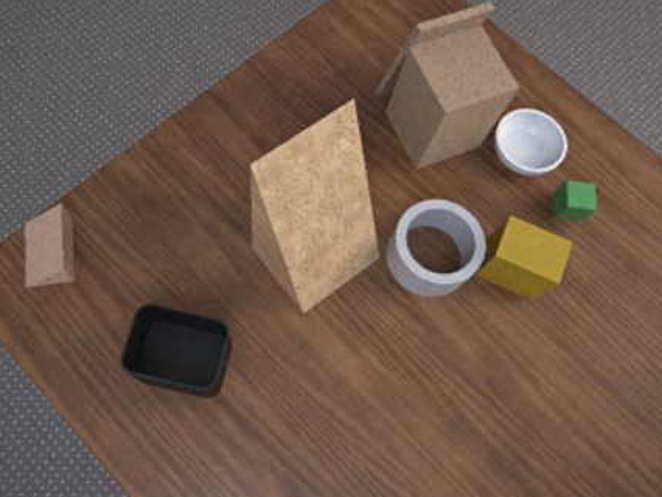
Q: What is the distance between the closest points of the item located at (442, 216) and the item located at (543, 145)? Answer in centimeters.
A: 9.8 cm
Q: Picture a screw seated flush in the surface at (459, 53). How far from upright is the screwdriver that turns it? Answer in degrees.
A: 0°
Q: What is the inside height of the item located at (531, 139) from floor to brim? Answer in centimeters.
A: 2.4 cm
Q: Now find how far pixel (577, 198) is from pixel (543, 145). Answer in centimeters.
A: 9.1 cm
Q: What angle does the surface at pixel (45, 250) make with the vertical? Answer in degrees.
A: 53°
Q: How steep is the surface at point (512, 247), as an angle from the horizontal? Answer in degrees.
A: 0°
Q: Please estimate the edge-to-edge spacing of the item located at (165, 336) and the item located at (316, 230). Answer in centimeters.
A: 8.1 cm
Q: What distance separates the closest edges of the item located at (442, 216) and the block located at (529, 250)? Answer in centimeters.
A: 0.7 cm
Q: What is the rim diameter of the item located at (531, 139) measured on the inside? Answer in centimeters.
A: 7.8 cm
